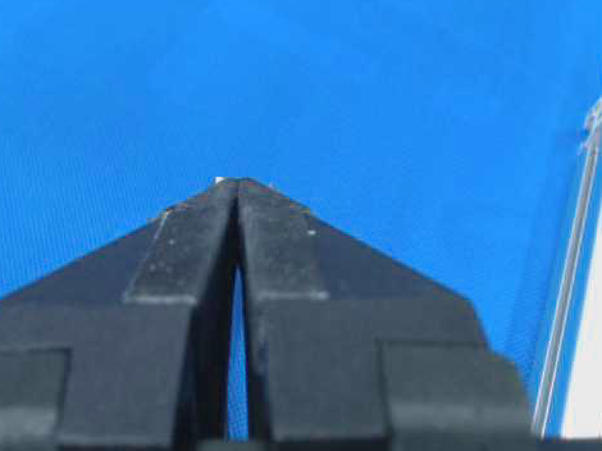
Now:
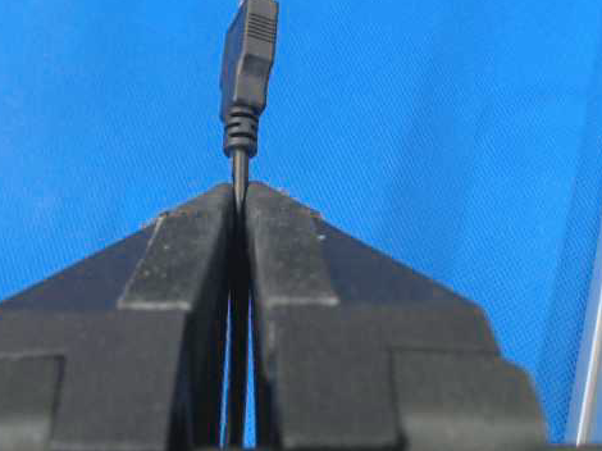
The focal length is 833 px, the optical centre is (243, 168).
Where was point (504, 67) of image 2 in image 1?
[464, 185]
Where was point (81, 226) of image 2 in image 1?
[72, 243]
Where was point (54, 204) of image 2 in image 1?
[49, 219]
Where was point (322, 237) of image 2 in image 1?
on the gripper
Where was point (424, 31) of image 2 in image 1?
[398, 143]
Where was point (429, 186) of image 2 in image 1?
hidden
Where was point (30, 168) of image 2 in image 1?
[31, 184]
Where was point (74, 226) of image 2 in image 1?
[66, 242]
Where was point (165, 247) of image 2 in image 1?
on the gripper
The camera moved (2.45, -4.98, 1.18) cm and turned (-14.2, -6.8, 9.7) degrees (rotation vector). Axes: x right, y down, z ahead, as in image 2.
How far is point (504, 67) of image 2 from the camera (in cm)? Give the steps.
Same point in image 1: (464, 185)
Lens distortion: small
With the camera's turn undone = (464, 185) rotated by (14.2, 6.8, -9.7) degrees = (564, -77)
Shift in y = -77 - 67 = -144 px
Pixels from centre = -77 - 168 = -245 px
Depth = (focal length * move down - pixels from centre * move ahead) / shift = (833 * (-4.98) - (-245) * 1.18) / (-144) = (-4148.34 - (-289.1)) / (-144) = -3859.24 / (-144) = 26.8 cm
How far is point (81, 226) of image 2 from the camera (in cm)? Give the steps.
Same point in image 1: (72, 243)
Lens distortion: small
With the camera's turn undone = (72, 243) rotated by (14.2, 6.8, -9.7) degrees = (170, 56)
Shift in y = 56 - 226 = -170 px
Pixels from centre = 56 - 168 = -112 px
Depth = (focal length * move down - pixels from centre * move ahead) / shift = (833 * (-4.98) - (-112) * 1.18) / (-170) = (-4148.34 - (-132.16)) / (-170) = -4016.18 / (-170) = 23.6 cm
